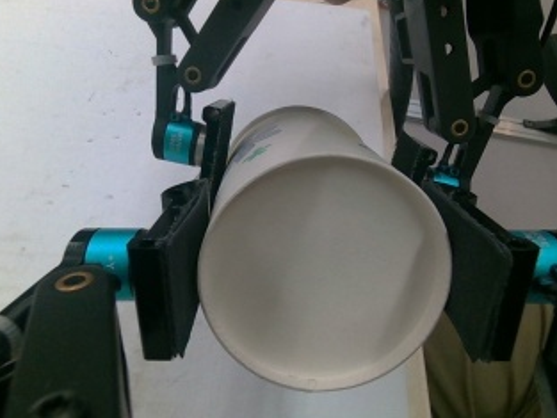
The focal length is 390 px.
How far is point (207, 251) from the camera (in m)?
0.08
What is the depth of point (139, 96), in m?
0.32
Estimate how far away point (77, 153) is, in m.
0.28
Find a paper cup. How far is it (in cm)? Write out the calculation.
Position in the image: (321, 265)
Edge pixels: (211, 220), (448, 291)
Span in pixels = √((448 − 211)² + (291 − 220)²) = 247 px
Physical span ≈ 5.3 cm
Depth = focal length × physical span / span in pixels = 390 × 5.3 / 247 = 8.4 cm
